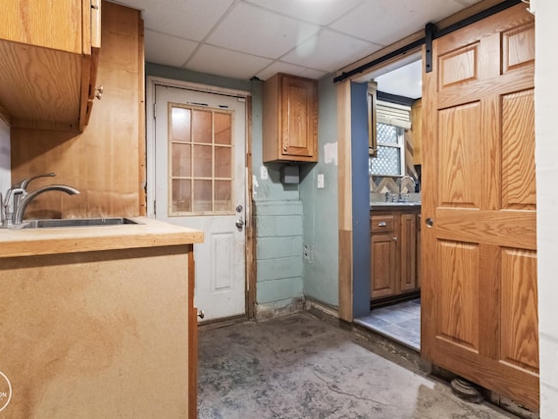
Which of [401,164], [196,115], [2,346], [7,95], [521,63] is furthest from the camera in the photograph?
[401,164]

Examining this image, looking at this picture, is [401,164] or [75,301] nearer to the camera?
[75,301]

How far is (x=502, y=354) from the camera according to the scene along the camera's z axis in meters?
1.71

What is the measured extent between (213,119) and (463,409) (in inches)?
106

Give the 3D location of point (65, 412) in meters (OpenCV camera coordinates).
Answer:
(-0.55, 0.52, 0.85)

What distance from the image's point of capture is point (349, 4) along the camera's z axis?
1.86 m

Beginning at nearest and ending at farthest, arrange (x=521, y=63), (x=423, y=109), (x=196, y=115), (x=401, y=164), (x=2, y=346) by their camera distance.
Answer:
1. (x=2, y=346)
2. (x=521, y=63)
3. (x=423, y=109)
4. (x=196, y=115)
5. (x=401, y=164)

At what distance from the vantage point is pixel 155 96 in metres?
2.72

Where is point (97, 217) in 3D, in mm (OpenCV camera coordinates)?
(-1005, 44, 1842)

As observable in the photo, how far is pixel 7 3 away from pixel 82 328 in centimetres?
81

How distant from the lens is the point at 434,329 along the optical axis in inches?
79.9

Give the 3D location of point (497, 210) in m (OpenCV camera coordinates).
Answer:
(1.12, 0.01, 1.73)

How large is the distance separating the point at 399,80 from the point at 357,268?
206cm

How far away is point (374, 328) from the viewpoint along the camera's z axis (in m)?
2.56

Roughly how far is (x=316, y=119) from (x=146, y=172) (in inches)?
61.4

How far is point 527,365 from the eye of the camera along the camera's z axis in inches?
63.6

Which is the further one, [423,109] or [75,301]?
[423,109]

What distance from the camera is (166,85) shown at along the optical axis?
276 centimetres

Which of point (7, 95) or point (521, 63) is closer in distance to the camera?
point (7, 95)

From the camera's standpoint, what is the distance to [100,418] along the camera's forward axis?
0.89m

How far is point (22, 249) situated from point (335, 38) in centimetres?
218

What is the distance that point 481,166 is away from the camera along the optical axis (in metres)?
1.80

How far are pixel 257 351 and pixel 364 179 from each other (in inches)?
62.9
